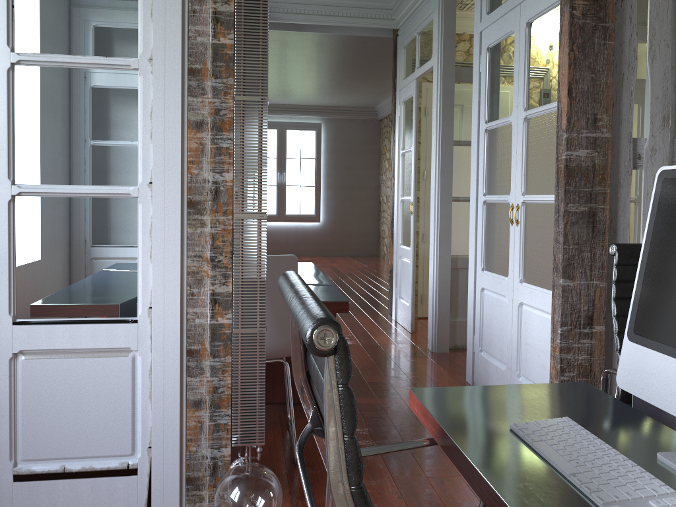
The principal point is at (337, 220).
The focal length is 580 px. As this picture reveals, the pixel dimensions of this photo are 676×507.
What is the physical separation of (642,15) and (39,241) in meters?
4.75

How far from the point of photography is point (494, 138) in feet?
11.1

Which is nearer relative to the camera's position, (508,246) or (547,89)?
(547,89)

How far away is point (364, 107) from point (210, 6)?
9882 mm

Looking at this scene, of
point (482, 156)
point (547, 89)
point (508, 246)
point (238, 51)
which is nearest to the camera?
point (238, 51)

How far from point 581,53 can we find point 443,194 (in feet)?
7.67

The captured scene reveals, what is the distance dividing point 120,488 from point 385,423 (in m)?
1.41

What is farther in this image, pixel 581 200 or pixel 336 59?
pixel 336 59

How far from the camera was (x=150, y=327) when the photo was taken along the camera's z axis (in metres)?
2.00

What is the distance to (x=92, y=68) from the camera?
6.43 ft

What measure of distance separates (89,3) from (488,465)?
72.9 inches

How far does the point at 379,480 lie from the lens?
2.39 m

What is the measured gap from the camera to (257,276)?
2.01m

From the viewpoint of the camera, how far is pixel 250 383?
2.01 m

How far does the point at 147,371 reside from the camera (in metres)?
2.01

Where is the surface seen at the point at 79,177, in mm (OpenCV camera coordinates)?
(-869, -144, 1966)

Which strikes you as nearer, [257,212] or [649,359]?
[649,359]

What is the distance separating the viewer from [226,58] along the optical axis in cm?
199

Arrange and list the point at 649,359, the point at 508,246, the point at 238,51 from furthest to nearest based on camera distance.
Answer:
the point at 508,246 > the point at 238,51 > the point at 649,359

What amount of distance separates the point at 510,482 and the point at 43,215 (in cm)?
170

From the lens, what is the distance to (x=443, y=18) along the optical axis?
4334mm

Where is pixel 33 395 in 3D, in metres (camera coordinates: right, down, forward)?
(-1.03, 0.59, 1.97)

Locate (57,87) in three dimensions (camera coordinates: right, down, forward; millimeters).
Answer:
(-932, -443, 1944)
